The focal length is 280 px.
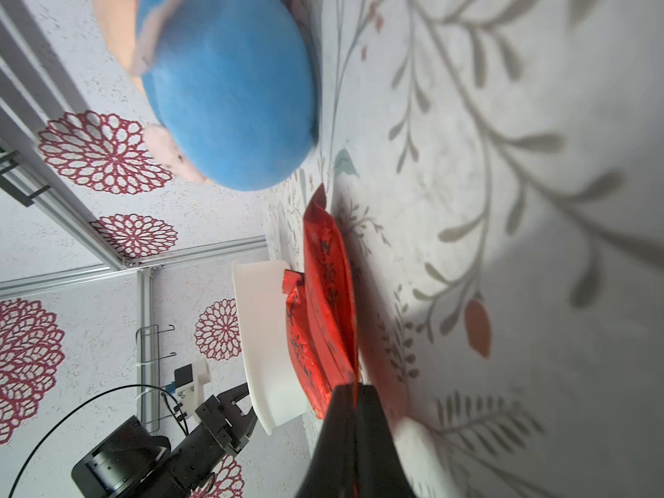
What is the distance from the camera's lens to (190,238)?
0.895m

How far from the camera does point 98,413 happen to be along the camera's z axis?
0.748 m

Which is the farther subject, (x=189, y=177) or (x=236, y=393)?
(x=236, y=393)

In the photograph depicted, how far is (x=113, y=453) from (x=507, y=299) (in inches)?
19.10

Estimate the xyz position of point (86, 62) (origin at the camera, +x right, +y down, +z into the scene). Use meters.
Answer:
(-0.378, -0.270, 0.459)

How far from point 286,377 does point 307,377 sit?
0.422 ft

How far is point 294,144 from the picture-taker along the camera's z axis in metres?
0.127

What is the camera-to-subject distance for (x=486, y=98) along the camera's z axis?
43mm

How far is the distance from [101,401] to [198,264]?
0.397m

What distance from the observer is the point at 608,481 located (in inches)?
1.40

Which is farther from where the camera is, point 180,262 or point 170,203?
point 180,262

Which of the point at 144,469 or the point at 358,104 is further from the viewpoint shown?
the point at 144,469

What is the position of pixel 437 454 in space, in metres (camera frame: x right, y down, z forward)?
(0.032, 0.057, 0.081)

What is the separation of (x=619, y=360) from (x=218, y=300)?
3.192ft

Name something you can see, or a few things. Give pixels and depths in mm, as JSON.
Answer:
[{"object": "plush doll", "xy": [234, 95], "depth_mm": 103}]

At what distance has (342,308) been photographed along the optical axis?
0.348 ft

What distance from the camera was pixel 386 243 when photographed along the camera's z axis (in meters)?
0.087

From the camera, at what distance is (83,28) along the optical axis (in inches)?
16.74
